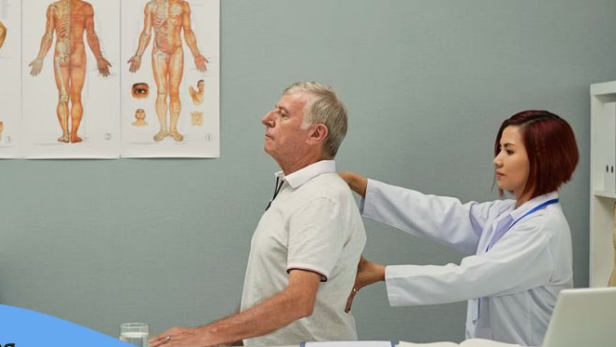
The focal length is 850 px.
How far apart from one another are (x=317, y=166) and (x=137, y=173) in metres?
1.03

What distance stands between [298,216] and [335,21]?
1.18 m

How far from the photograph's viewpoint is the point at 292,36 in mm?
3204

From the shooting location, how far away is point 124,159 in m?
3.20

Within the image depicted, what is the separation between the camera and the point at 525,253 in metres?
2.40

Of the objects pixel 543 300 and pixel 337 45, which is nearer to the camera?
pixel 543 300

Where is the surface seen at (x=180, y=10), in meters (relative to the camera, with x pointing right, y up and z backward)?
(-0.48, 0.61, -3.18)

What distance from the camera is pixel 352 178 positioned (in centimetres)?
295

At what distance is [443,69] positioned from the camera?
10.6 feet

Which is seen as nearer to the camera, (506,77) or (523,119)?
(523,119)

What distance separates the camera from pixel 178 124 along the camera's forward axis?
3.20 m

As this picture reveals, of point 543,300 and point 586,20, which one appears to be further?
point 586,20

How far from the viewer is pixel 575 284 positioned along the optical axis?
10.9ft

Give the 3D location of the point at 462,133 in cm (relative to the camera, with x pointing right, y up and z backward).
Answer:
(59, 15, -326)

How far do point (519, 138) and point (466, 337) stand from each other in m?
0.69

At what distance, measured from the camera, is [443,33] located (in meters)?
3.23

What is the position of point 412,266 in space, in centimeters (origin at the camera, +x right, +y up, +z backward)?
(31, -27, -252)

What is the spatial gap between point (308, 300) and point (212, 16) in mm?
1423

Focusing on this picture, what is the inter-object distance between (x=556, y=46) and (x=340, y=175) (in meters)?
1.01

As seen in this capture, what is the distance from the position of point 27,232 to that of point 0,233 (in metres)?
0.10

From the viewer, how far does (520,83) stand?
3253 millimetres
